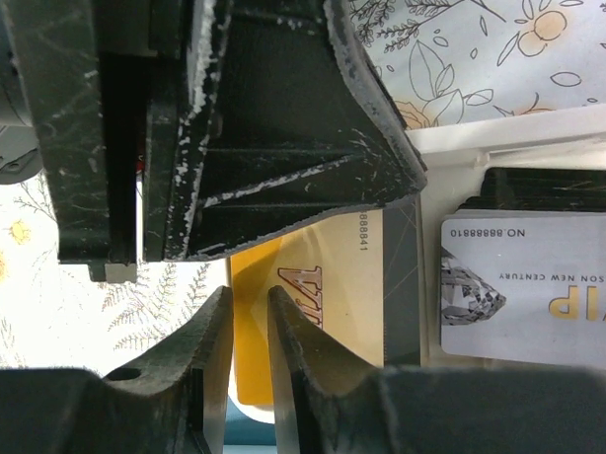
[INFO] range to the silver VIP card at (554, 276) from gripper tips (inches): 4
